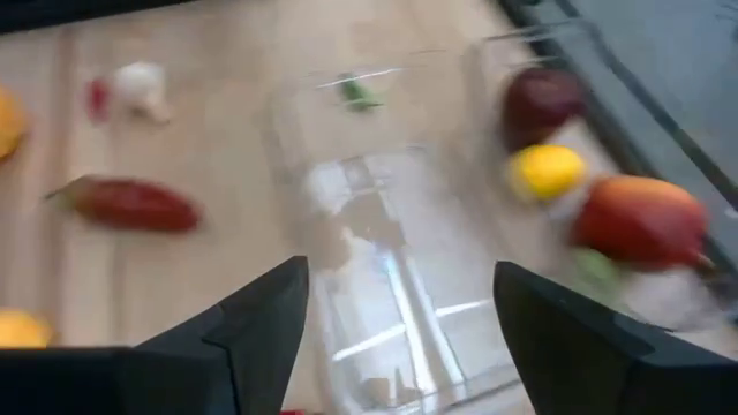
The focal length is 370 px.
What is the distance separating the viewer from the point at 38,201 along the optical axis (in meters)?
0.358

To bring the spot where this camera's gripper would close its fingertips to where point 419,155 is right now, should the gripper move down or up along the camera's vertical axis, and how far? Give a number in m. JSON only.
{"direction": "up", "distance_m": 0.076}

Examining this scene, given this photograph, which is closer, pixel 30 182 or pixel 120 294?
pixel 120 294

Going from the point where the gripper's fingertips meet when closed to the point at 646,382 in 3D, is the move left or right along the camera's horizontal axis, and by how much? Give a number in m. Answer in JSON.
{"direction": "right", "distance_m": 0.032}

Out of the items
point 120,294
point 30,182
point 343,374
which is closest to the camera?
point 343,374

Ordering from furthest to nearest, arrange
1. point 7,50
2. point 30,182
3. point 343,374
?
point 7,50, point 30,182, point 343,374

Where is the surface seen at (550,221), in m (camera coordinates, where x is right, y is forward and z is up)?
(0.171, 0.355, -0.011)

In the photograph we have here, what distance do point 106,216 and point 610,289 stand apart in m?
0.449

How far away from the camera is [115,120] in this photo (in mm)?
405

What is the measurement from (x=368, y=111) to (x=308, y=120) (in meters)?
0.067

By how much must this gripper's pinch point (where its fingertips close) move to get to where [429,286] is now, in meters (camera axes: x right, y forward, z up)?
(0.040, 0.217, -0.048)

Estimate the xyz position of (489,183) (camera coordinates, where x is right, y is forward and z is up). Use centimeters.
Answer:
(11.9, 37.4, 2.6)

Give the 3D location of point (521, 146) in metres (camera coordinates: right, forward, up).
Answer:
(0.146, 0.360, 0.061)

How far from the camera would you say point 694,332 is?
0.310 m

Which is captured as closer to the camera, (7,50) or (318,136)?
(318,136)

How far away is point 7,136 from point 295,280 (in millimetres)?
454

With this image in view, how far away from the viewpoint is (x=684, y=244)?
0.266m

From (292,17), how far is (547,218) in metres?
0.399

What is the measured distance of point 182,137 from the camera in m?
0.396

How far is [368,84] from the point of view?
43.5 centimetres

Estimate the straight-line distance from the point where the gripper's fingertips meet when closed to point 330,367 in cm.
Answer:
21.8

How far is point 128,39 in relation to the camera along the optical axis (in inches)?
18.27

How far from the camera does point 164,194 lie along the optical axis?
0.331m

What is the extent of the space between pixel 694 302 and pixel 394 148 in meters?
0.303

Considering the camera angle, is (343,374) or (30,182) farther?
(30,182)

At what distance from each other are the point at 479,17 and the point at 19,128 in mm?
547

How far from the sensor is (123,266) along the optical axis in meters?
0.330
